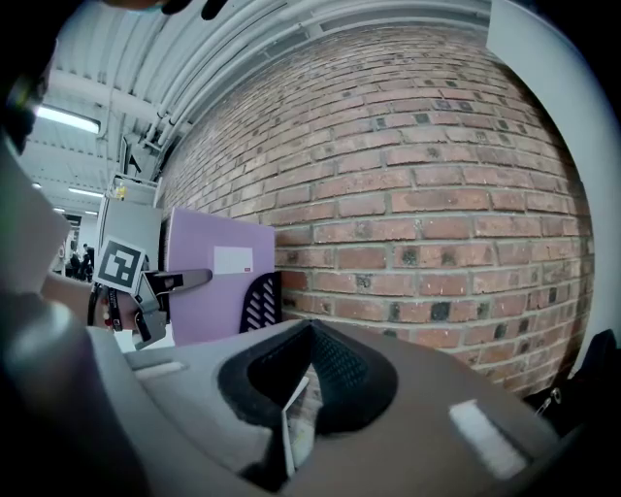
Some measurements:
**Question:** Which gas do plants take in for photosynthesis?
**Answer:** Carbon dioxide

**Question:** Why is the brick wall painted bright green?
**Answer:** It isn't green; the bricks are reddish-brown.

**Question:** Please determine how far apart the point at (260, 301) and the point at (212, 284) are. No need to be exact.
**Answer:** They're about 12 centimeters apart.

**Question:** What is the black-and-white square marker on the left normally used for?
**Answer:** It lets a camera track the position and orientation of whatever it's attached to.

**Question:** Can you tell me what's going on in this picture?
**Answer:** A fisheye view shows a gripper in front of a brick wall, with a purple panel bearing a white label and a black-and-white square marker off to the left.

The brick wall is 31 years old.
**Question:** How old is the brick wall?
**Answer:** The brick wall is 31 years old.

